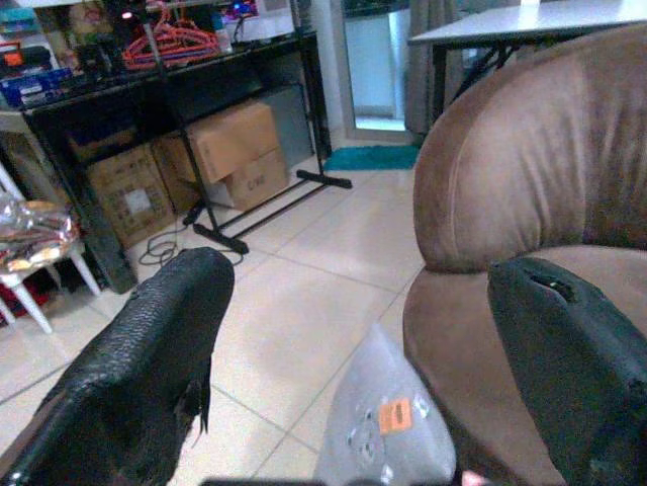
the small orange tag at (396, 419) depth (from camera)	55cm.
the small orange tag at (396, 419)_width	5cm.
